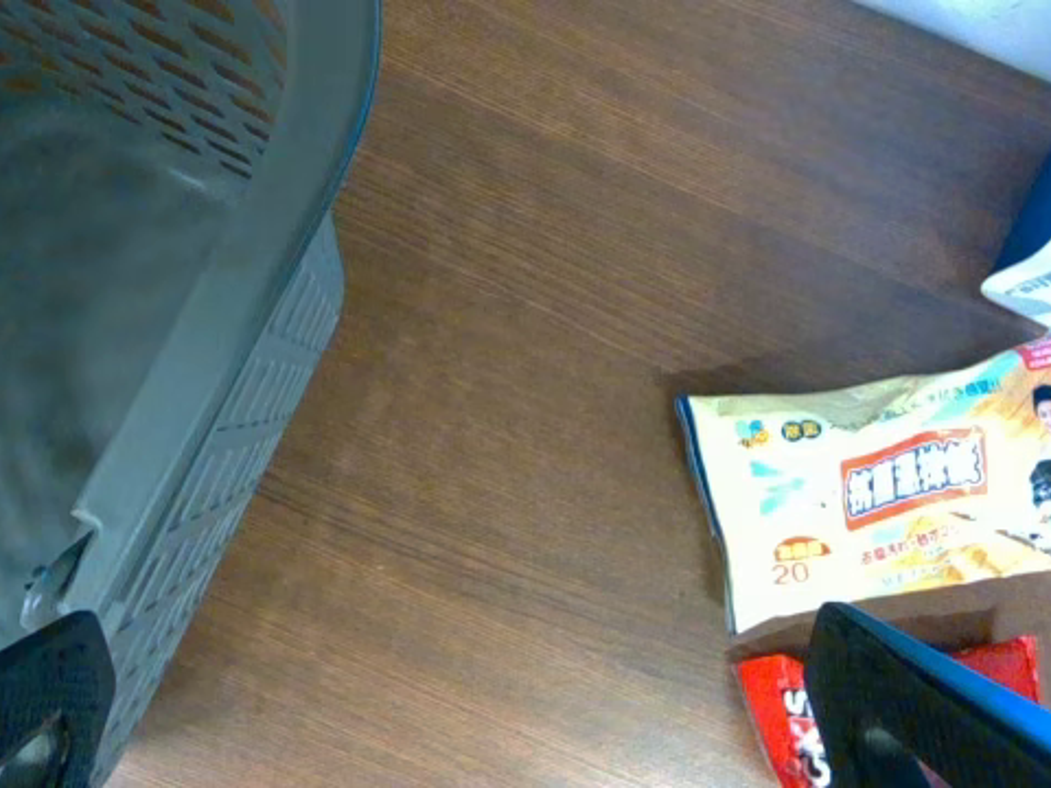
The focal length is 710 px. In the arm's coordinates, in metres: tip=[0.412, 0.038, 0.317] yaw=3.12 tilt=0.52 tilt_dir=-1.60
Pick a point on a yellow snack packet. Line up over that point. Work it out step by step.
Yellow snack packet: at (916, 482)
Going straight down, the gripper lands at: (460, 488)
Offset right in the image ~ 0.248 m
Offset up in the image ~ 0.006 m
Image right, in the arm's axes = (cos(yaw), sin(yaw)) = (cos(3.12), sin(3.12)) = (-1.000, 0.022)
Image up, in the arm's axes = (-sin(yaw), cos(yaw)) = (-0.022, -1.000)
Move = offset right * image right + offset up * image up = 0.248 * (-1.000, 0.022) + 0.006 * (-0.022, -1.000) = (-0.248, -0.001) m
New position = tip + move = (0.412, 0.038) + (-0.248, -0.001) = (0.164, 0.037) m
Distance to move = sqrt((-0.248)**2 + (-0.001)**2) = 0.248 m
Lined up before the move (within 0.02 m)? 0.248 >= 0.02, so no
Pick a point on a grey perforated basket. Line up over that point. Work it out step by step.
Grey perforated basket: at (55, 163)
Going straight down, the gripper lands at: (460, 488)
Offset right in the image ~ -0.233 m
Offset up in the image ~ 0.184 m
Image right, in the arm's axes = (cos(yaw), sin(yaw)) = (cos(3.12), sin(3.12)) = (-1.000, 0.022)
Image up, in the arm's axes = (-sin(yaw), cos(yaw)) = (-0.022, -1.000)
Move = offset right * image right + offset up * image up = -0.233 * (-1.000, 0.022) + 0.184 * (-0.022, -1.000) = (0.229, -0.189) m
New position = tip + move = (0.412, 0.038) + (0.229, -0.189) = (0.641, -0.151) m
Distance to move = sqrt(0.229**2 + (-0.189)**2) = 0.297 m
Lined up before the move (within 0.02 m)? 0.297 >= 0.02, so no
